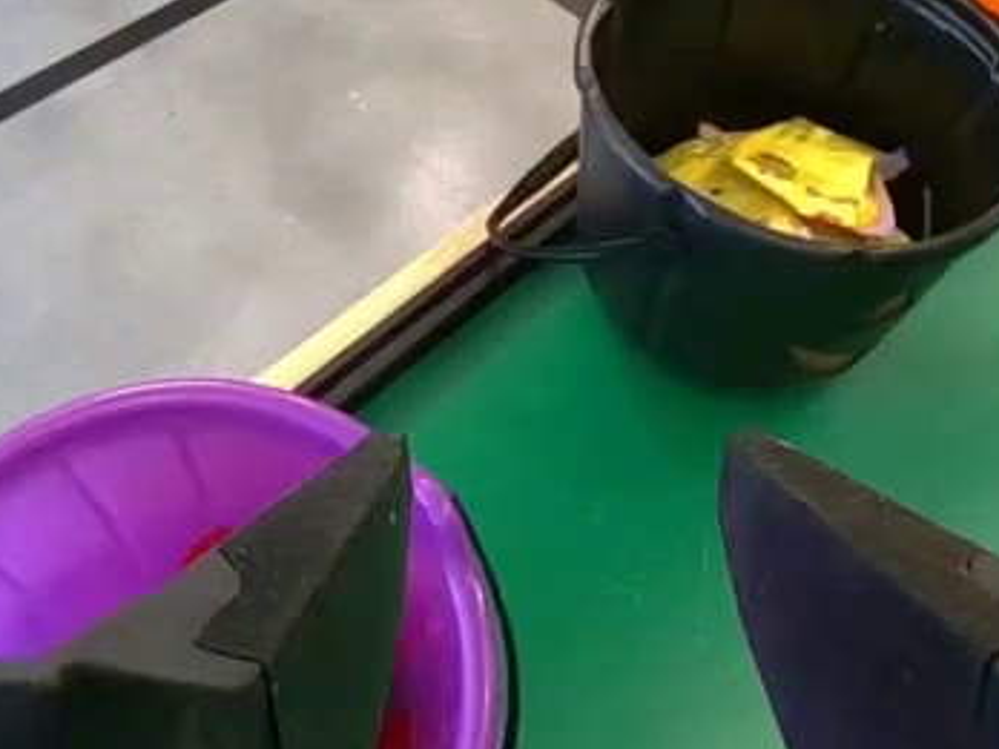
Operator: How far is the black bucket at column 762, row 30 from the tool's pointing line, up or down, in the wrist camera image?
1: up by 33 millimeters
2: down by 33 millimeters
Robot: 1
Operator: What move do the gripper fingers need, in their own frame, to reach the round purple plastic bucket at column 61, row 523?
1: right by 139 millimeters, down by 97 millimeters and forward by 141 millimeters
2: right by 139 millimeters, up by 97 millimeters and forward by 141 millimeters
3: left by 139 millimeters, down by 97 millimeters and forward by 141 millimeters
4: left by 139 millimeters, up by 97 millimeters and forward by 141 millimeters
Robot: 3
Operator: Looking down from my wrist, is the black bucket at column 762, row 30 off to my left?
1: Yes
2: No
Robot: 2
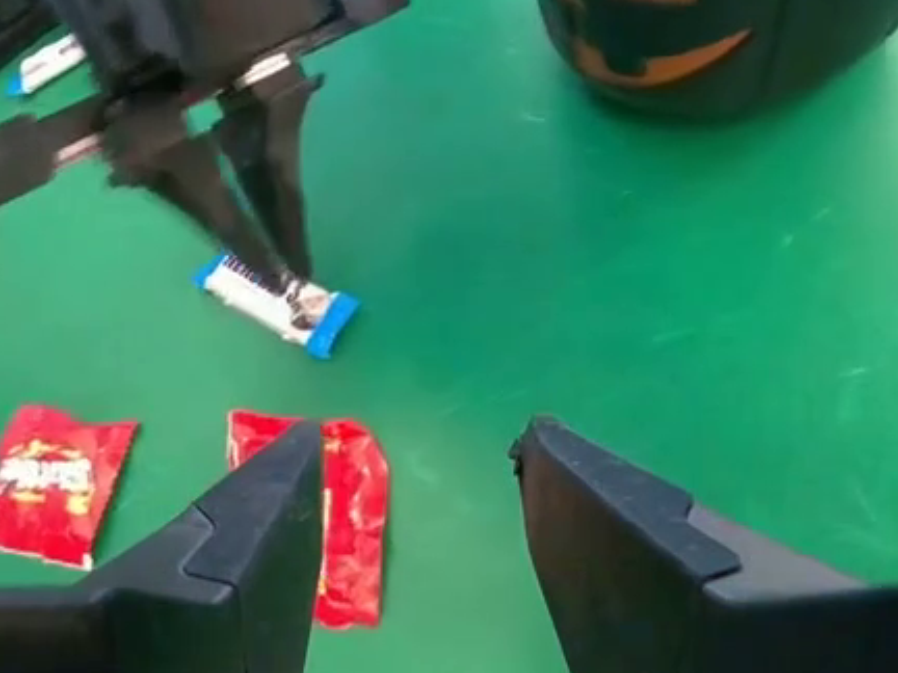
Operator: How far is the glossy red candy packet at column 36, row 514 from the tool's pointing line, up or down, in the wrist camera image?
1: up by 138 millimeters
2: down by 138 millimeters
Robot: 2
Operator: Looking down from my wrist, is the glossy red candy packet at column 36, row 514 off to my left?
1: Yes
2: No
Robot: 1
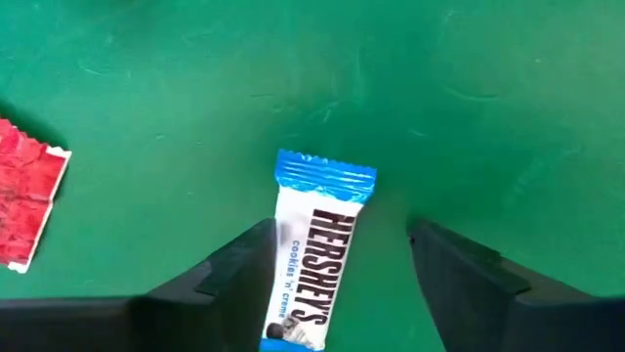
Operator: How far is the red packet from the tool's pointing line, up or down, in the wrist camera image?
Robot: Up by 15 millimeters.
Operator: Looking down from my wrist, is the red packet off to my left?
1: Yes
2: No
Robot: 1
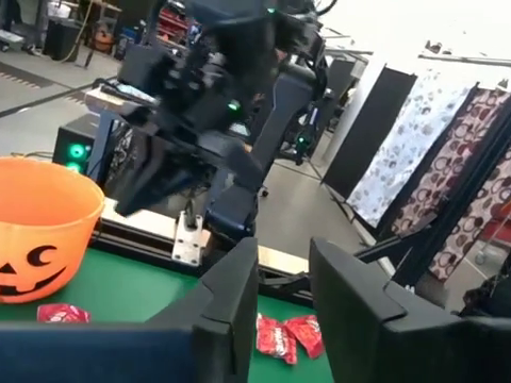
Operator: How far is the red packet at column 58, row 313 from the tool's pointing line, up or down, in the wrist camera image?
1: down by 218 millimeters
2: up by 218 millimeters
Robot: 1
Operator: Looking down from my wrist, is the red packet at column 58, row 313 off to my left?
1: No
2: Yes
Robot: 2
